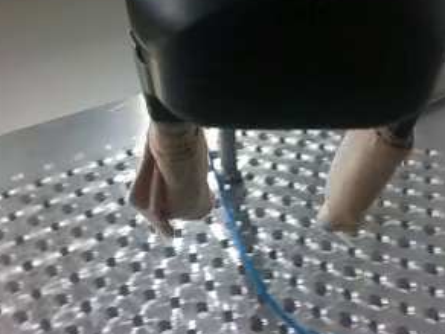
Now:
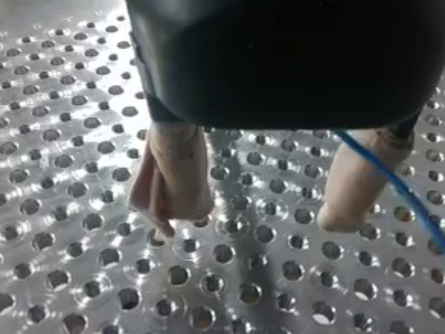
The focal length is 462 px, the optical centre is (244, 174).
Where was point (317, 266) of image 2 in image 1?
out of view
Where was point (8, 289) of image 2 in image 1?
out of view
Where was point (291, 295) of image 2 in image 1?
out of view
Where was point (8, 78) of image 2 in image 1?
[56, 219]
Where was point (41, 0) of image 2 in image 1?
[82, 126]
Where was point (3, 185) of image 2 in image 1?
out of view
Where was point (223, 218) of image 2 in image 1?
out of view
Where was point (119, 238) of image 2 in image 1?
out of view
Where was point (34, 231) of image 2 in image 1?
out of view
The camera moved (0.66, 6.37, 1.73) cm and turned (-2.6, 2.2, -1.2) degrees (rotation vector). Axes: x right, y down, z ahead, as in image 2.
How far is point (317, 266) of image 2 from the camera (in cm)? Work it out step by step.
Same point in image 1: out of view, so can't triangulate
Estimated depth ≈ 18.4 cm
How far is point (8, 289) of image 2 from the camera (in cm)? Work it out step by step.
Same point in image 1: out of view, so can't triangulate
Estimated depth ≈ 17.0 cm
